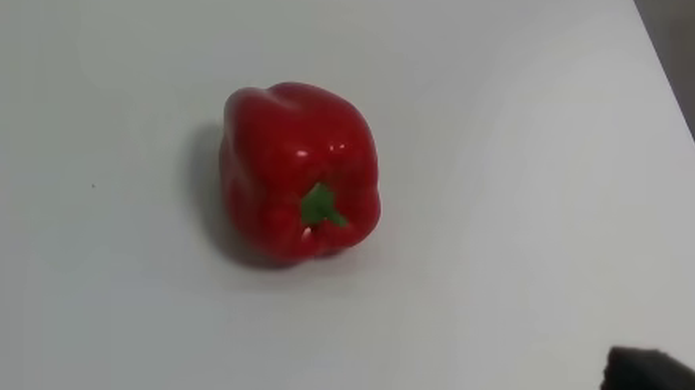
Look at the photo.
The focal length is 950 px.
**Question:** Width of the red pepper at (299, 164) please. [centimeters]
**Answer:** 7.3 cm

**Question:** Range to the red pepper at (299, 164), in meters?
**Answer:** 0.419 m

